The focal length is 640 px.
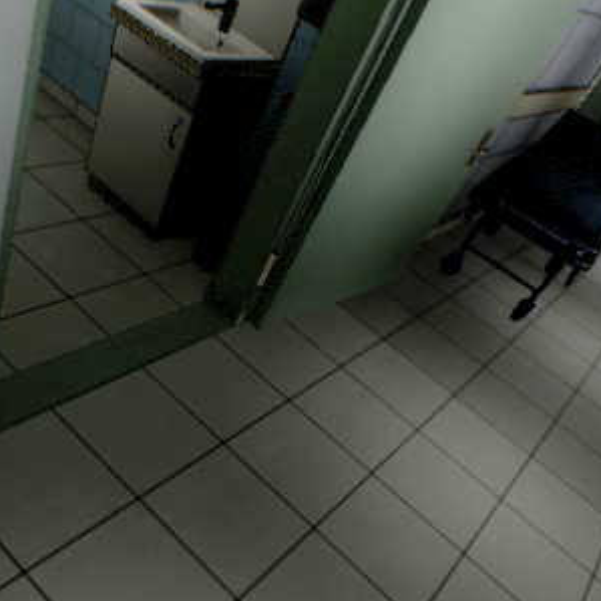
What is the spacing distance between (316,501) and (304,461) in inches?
8.2

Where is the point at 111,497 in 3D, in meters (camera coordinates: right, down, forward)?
(-0.67, 0.69, 2.12)

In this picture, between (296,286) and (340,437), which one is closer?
(340,437)

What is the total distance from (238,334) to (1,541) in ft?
5.43

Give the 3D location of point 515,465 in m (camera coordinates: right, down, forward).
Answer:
(1.08, 0.87, 3.39)

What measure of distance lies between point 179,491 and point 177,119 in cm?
182

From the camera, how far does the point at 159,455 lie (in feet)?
7.79

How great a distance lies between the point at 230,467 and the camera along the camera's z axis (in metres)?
2.49

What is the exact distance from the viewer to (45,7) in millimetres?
1372

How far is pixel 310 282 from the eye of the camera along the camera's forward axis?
3.39m

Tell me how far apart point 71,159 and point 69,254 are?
0.99m

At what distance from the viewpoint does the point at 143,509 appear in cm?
214

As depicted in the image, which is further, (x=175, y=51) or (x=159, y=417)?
(x=175, y=51)

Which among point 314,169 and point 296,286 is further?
point 296,286

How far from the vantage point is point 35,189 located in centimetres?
347

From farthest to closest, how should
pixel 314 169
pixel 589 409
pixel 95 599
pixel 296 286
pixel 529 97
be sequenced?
1. pixel 529 97
2. pixel 589 409
3. pixel 296 286
4. pixel 314 169
5. pixel 95 599

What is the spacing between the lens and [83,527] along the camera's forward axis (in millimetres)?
1973

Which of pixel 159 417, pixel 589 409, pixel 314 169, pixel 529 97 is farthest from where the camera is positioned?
pixel 529 97

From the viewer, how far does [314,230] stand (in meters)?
3.04

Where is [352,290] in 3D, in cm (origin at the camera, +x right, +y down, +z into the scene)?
(28, -3, 393)

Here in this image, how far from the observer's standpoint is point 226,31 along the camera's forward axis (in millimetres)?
3471

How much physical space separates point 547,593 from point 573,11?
2.74 m

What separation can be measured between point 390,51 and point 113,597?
2.19 m
